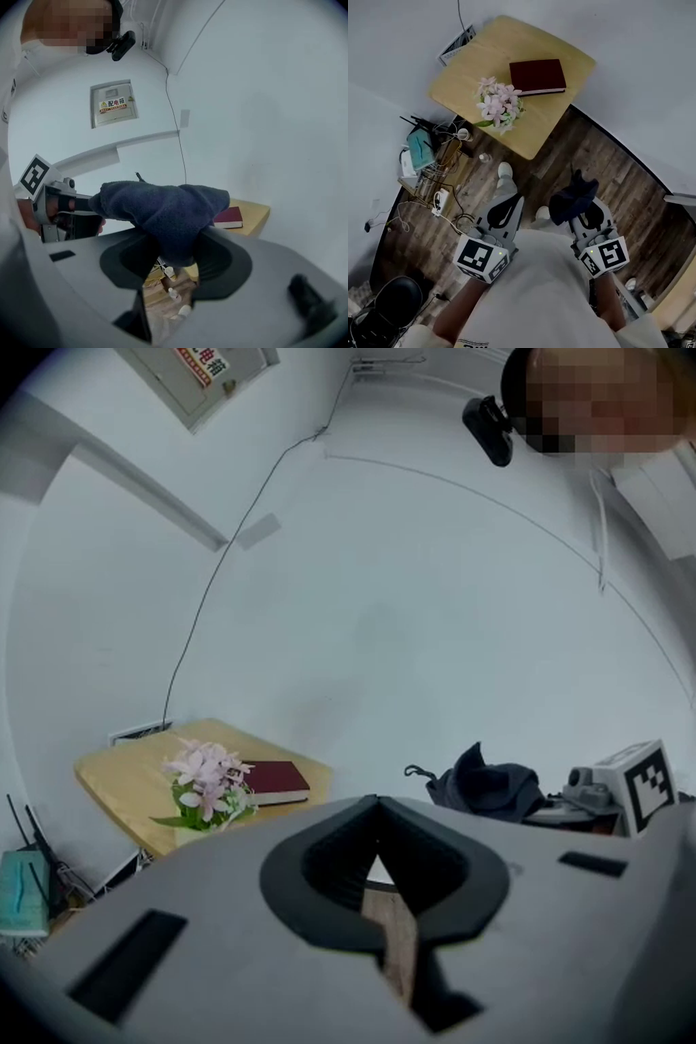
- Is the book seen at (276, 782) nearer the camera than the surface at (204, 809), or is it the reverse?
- the surface at (204, 809)
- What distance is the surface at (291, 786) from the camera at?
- ~0.562 m
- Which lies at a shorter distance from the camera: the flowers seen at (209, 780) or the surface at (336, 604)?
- the flowers seen at (209, 780)
